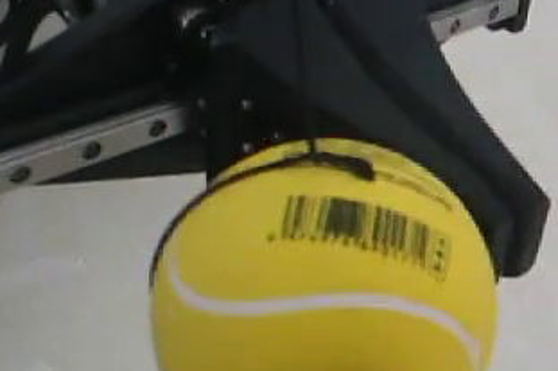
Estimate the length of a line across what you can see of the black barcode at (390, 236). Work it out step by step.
Real size ≈ 2.4 cm
Edges: (283, 211), (449, 250)
Size in the image = √((449 − 283)² + (250 − 211)²) = 171 px
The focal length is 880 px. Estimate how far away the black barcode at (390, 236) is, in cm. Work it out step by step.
Depth = focal length × real size ÷ size in the image = 880 × 2.4 ÷ 171 = 12.4 cm
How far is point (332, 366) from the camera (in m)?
0.118
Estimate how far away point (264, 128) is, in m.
0.204
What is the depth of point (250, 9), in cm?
19.7
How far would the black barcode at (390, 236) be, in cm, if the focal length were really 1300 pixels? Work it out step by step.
Depth = focal length × real size ÷ size in the image = 1300 × 2.4 ÷ 171 = 18.2 cm
